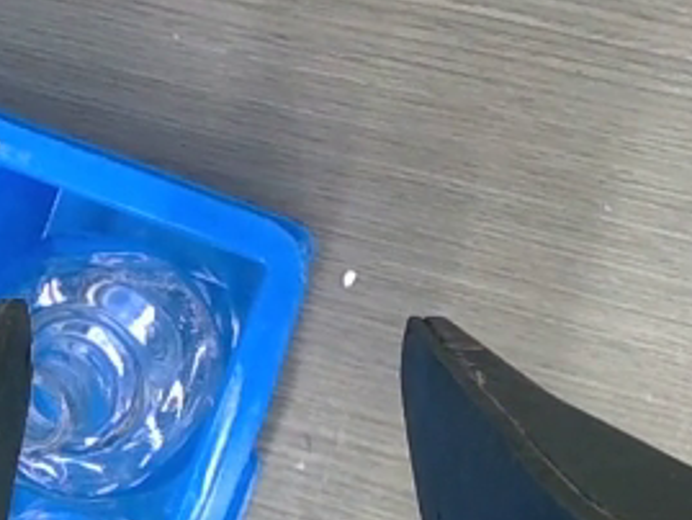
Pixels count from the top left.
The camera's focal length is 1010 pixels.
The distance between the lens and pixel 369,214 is thirteen inches.
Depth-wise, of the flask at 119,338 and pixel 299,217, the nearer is the flask at 119,338.
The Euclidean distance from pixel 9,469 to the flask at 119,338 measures five inches.
